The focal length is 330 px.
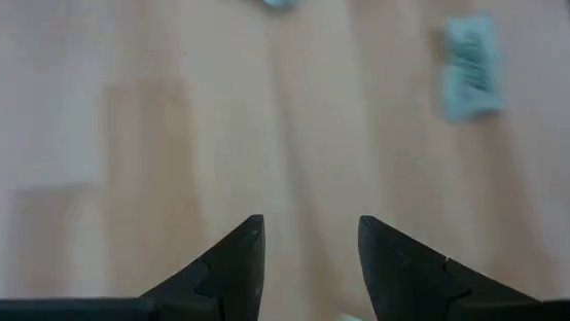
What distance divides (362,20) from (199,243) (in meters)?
0.148

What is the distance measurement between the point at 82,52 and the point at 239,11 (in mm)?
84

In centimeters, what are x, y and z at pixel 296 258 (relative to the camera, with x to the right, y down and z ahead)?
(0.6, 4.7, 15.6)

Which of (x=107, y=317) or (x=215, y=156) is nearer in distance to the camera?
(x=107, y=317)

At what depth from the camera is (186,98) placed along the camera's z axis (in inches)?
6.67

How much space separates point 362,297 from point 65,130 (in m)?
0.164

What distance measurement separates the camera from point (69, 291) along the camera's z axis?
5.68 inches

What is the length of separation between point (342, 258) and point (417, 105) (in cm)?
9.1

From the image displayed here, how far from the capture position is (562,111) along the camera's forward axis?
0.187 meters

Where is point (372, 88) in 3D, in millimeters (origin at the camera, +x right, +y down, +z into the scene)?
(47, -38, 180)

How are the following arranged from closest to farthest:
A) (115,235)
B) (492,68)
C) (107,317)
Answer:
(107,317) < (115,235) < (492,68)

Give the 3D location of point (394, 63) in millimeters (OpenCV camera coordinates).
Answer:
(60, -53, 184)

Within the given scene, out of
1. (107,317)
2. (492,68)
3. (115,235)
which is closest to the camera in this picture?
(107,317)

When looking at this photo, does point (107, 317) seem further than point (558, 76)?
No

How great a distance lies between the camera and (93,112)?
16.4cm

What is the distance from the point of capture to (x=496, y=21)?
19.7 centimetres

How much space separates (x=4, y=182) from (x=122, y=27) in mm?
95

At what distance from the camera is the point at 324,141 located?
17.1cm

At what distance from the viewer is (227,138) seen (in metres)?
0.167

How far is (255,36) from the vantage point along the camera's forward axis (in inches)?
7.12

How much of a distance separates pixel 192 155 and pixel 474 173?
0.476ft

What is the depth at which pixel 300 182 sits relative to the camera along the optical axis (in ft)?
0.541
